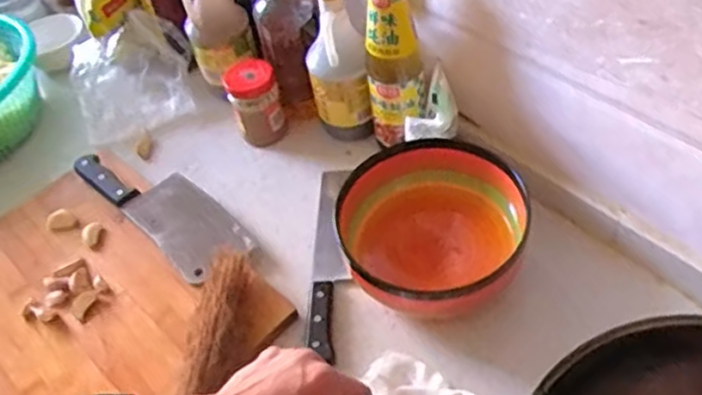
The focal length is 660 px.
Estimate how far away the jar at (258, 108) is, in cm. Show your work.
Opposite edges: (239, 59), (272, 145)
Real size ≈ 12.5 cm
Apparent size = sqrt((272 - 239)^2 + (145 - 59)^2) = 92 px
Depth = focal length * real size / apparent size = 660 * 12.5 / 92 = 89.7 cm
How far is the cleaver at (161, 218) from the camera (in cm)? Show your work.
Opposite edges: (82, 156), (207, 276)
Real size ≈ 21.2 cm
Apparent size = sqrt((207 - 82)^2 + (276 - 156)^2) = 173 px
Depth = focal length * real size / apparent size = 660 * 21.2 / 173 = 80.9 cm
